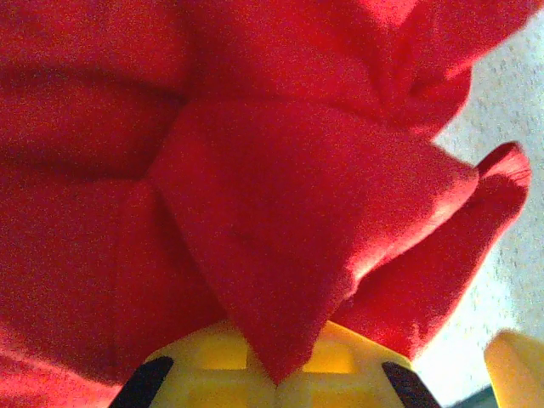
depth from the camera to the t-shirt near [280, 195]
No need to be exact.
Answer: 9 cm
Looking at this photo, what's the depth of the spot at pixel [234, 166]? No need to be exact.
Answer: 9 cm
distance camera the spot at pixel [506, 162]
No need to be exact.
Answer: 13 cm
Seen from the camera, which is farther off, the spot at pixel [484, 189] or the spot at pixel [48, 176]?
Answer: the spot at pixel [484, 189]
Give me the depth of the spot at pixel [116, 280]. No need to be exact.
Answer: 9 cm
